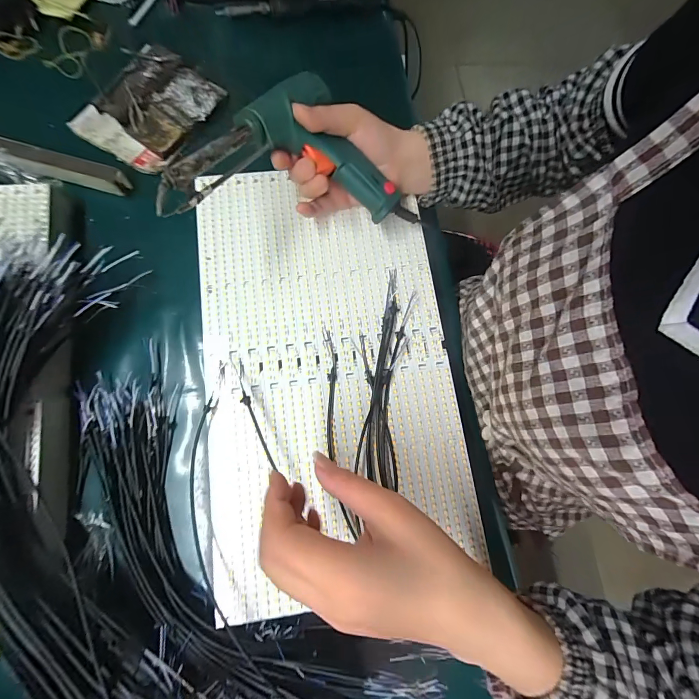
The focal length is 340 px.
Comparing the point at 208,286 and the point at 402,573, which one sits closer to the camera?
the point at 402,573

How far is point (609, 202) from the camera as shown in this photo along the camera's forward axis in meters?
0.200

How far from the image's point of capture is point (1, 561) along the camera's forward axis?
26.1 cm

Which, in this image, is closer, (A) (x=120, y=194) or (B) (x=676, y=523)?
(B) (x=676, y=523)

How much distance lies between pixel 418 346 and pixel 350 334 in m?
0.068

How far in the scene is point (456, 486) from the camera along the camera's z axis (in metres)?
0.314

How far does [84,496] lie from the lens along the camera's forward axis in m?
0.327

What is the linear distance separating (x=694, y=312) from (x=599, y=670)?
0.704 feet

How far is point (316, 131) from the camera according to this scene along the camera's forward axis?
0.963ft

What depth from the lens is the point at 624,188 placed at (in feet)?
0.635

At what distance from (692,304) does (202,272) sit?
365 millimetres

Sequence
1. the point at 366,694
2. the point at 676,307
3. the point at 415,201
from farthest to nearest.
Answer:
the point at 415,201
the point at 366,694
the point at 676,307

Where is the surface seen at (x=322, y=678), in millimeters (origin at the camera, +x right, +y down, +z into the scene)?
(-23, 274, 286)

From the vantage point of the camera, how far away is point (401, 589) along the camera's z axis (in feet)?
0.580

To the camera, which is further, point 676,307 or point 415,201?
point 415,201

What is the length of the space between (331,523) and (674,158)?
313 mm

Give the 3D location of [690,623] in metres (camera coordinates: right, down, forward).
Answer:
(0.210, 0.169, 0.212)

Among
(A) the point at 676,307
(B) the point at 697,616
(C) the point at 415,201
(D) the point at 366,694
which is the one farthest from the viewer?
(C) the point at 415,201

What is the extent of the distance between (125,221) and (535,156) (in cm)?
44.9

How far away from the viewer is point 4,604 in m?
0.249

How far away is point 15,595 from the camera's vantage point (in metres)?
0.253

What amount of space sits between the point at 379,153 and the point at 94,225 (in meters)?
0.321

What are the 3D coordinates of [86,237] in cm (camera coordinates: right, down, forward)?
(-28.8, -12.2, 37.6)
